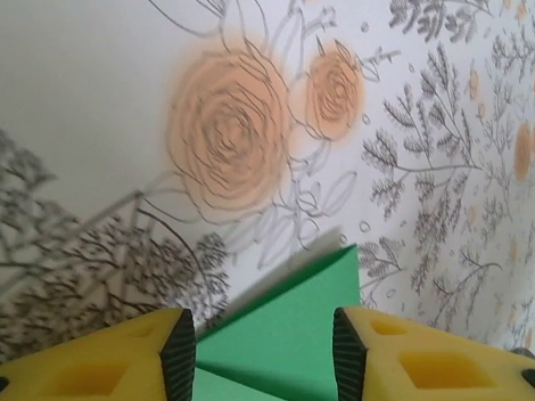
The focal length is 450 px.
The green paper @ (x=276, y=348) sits 31 mm from the gripper's fingertips.
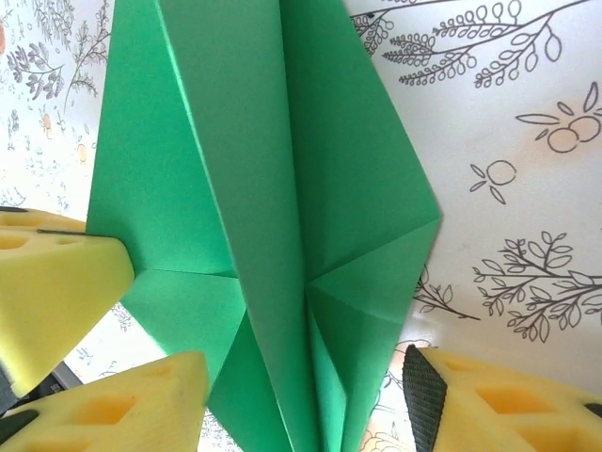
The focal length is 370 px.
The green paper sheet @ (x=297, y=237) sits 33 mm from the gripper's fingertips.
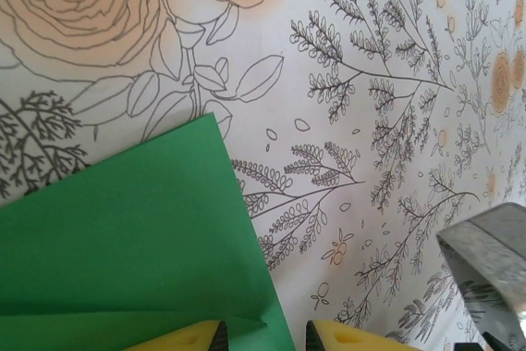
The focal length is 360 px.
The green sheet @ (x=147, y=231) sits 42 mm from the gripper's fingertips.
